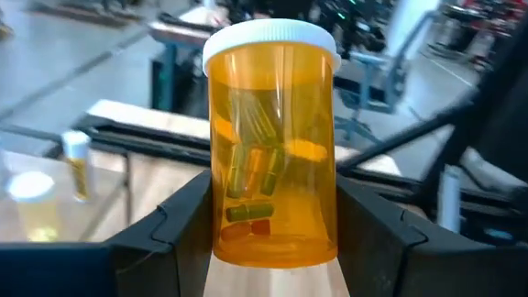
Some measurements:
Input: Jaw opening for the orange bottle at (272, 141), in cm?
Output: 3.9 centimeters
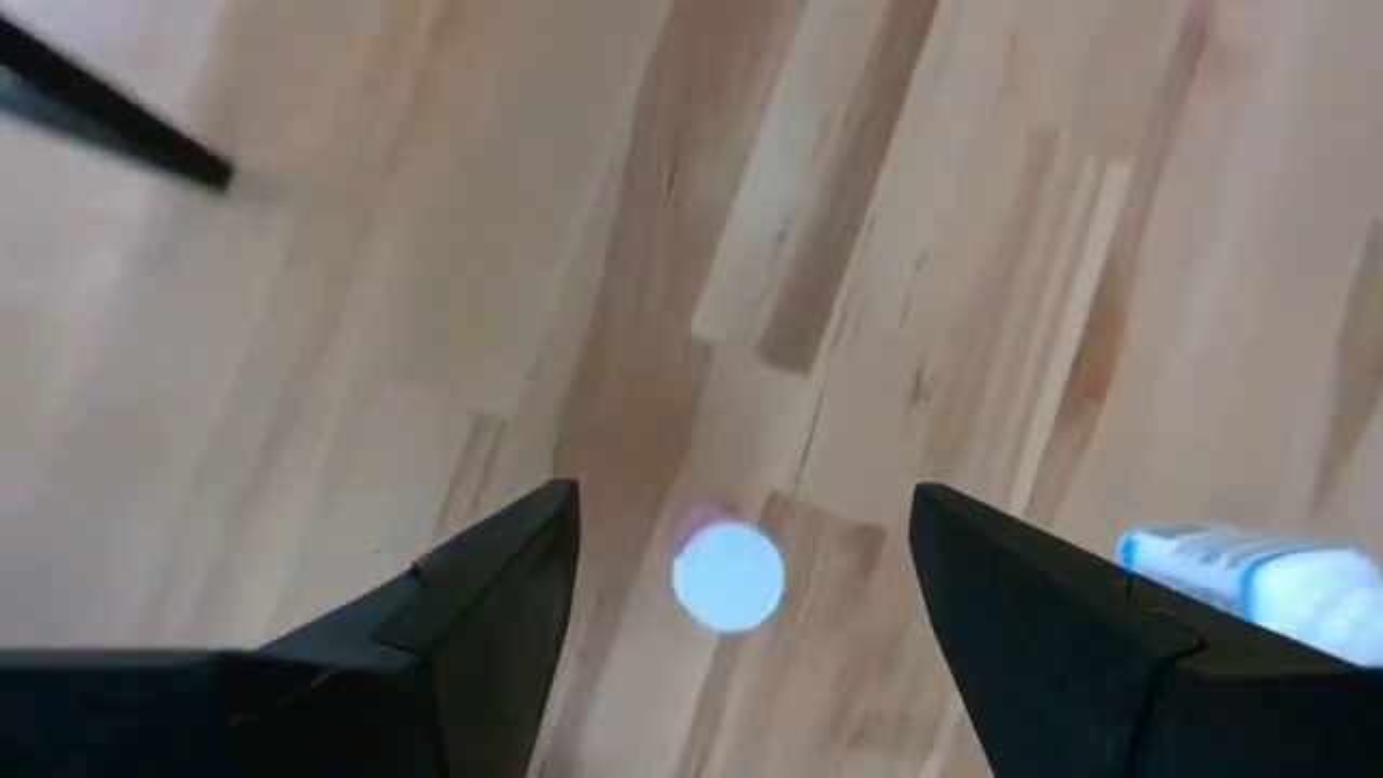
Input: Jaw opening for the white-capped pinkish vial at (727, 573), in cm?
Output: 3.0 centimeters
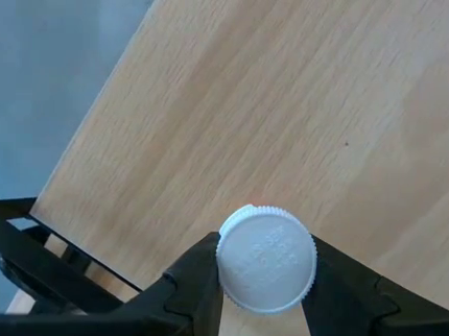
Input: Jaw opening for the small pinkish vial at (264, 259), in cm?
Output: 2.6 centimeters
